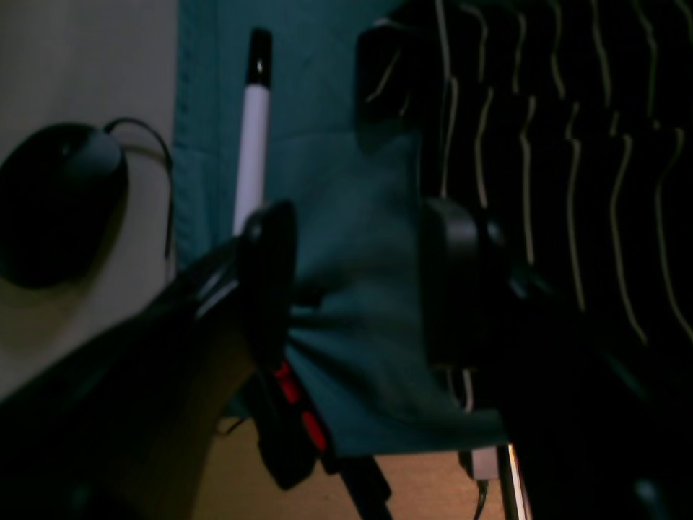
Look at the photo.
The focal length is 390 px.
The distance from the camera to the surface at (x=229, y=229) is 24.9 cm.
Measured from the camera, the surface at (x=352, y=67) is 26.4 cm away.
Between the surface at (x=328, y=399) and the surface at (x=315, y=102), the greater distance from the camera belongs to the surface at (x=315, y=102).
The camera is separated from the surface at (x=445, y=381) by 23.2 cm.
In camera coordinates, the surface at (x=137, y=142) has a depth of 27.0 cm.
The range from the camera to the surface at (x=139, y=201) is 26.5 cm.
